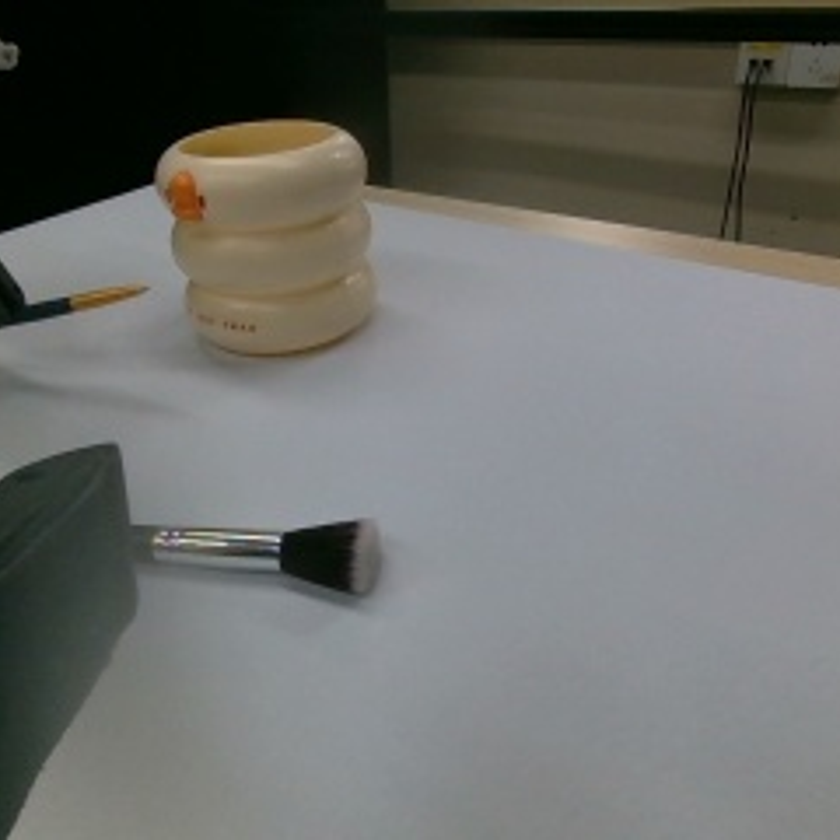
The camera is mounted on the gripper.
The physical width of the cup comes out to 0.10 m.
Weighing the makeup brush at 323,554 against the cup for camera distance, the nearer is the makeup brush.
